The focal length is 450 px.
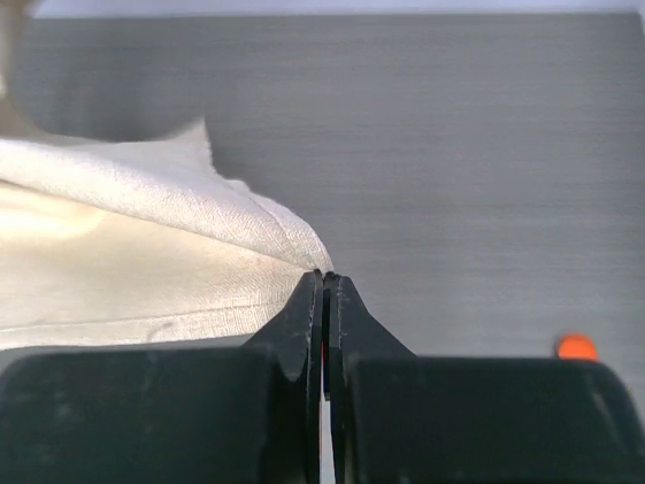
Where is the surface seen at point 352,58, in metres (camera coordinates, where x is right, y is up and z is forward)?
(0.037, 0.225, 0.542)

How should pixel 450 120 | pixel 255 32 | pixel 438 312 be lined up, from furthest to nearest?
pixel 255 32 → pixel 450 120 → pixel 438 312

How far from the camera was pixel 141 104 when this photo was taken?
54.8 centimetres

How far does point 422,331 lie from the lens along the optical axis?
1.541 feet

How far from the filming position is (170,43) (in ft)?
1.849

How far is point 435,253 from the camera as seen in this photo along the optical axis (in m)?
0.485

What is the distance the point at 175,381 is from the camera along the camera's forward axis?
0.033 m

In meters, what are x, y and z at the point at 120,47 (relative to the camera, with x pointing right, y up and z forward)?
(-0.256, 0.246, 0.568)

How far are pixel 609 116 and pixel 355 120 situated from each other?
0.969 feet

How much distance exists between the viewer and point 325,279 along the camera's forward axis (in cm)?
13.5

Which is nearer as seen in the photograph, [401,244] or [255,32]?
[401,244]

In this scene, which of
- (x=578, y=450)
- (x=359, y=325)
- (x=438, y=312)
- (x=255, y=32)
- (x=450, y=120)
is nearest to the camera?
(x=578, y=450)

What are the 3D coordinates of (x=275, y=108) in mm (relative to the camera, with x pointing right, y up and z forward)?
(-56, 159, 534)

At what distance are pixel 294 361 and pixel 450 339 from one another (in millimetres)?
423

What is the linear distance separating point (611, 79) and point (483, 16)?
17.0 cm

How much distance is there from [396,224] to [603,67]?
0.318 meters

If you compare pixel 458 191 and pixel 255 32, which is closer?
pixel 458 191

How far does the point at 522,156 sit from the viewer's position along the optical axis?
1.643 ft

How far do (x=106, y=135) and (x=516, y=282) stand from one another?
19.78 inches

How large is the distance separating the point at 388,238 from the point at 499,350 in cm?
16.3

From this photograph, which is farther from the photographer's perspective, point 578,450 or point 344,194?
point 344,194

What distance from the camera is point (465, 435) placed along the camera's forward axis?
3.0 cm

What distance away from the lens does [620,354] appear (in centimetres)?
45.0
